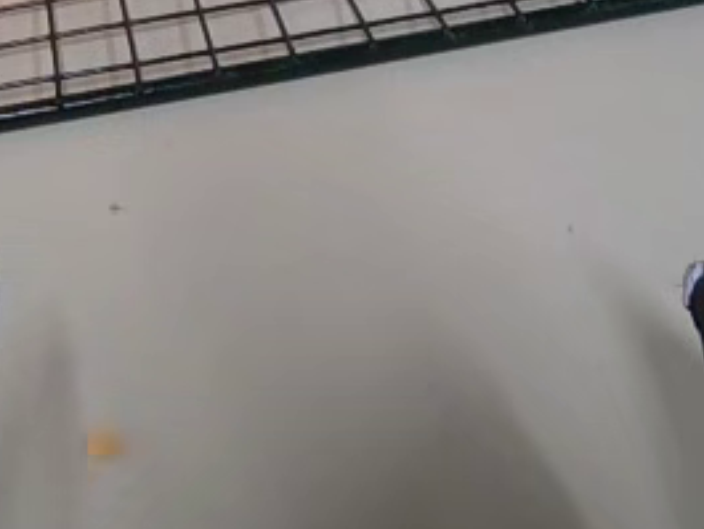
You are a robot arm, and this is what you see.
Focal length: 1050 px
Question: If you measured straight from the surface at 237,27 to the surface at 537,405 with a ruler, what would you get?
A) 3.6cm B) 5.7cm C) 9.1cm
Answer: C)

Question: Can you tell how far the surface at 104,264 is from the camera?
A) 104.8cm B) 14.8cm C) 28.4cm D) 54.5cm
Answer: B)

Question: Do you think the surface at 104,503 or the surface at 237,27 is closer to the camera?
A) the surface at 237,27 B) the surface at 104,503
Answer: B)

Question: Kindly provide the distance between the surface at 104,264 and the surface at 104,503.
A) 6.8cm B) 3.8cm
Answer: B)

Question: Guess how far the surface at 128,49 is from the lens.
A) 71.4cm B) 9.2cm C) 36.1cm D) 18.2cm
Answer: D)

